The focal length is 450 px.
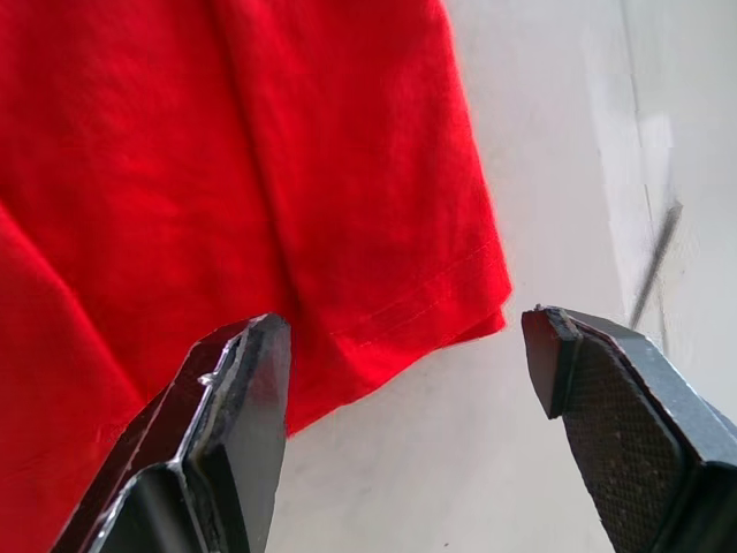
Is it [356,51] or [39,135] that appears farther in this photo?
[356,51]

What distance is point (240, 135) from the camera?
0.335 ft

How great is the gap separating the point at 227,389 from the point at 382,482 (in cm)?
8.3

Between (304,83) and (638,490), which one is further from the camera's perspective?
(304,83)

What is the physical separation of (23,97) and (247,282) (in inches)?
2.20

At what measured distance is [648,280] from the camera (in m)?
0.200

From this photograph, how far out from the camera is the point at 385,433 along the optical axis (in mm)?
130

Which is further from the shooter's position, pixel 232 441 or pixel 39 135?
pixel 39 135

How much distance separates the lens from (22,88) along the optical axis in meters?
0.083

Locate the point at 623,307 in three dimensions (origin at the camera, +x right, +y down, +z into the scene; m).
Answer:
(0.108, 0.014, 0.189)

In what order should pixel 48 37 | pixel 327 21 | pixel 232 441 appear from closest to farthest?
pixel 232 441
pixel 48 37
pixel 327 21

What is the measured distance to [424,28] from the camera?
0.110 meters

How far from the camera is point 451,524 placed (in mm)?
147

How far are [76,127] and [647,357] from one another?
11.1 centimetres

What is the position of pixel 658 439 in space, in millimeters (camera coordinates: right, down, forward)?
(39, 23, 61)

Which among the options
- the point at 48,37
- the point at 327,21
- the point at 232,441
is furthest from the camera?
the point at 327,21

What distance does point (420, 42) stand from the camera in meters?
0.110

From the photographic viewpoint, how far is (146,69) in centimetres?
9.1

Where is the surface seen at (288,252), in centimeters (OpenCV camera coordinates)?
(-1.9, -0.5, 10.8)

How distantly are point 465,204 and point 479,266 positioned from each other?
0.058ft

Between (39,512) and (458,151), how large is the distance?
12.3 cm

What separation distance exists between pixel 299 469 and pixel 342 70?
0.333 feet

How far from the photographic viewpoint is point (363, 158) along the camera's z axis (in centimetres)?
11.2
